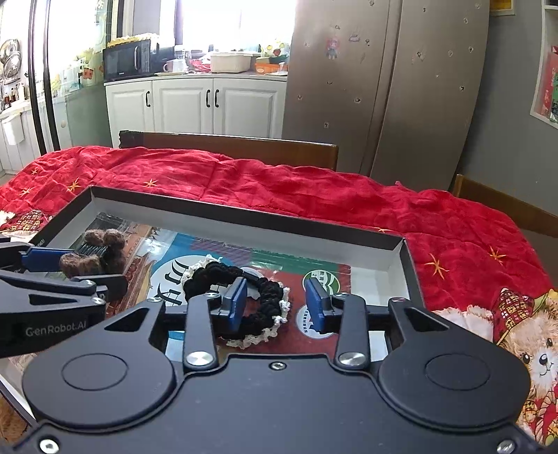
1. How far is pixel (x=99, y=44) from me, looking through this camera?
1.30 m.
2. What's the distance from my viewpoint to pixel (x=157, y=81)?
1.38 m.
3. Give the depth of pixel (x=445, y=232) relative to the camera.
0.28 m.
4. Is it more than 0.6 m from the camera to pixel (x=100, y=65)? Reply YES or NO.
YES.
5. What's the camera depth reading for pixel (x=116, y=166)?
0.34 m.
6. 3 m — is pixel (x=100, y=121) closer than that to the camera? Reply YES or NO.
YES.
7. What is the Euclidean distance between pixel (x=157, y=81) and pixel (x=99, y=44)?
0.76 m.
